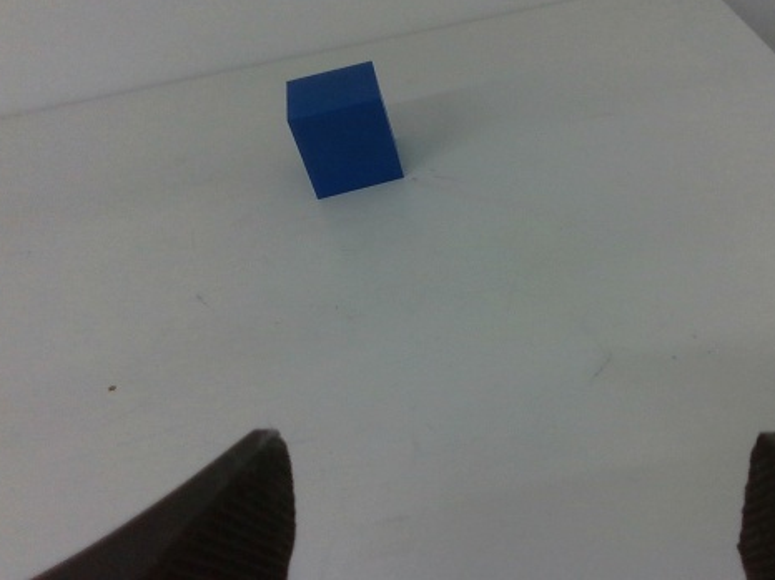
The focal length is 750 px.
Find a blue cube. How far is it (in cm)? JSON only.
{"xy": [343, 130], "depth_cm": 41.0}
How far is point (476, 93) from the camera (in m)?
0.504
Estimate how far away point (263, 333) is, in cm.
34.8
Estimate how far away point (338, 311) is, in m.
0.352
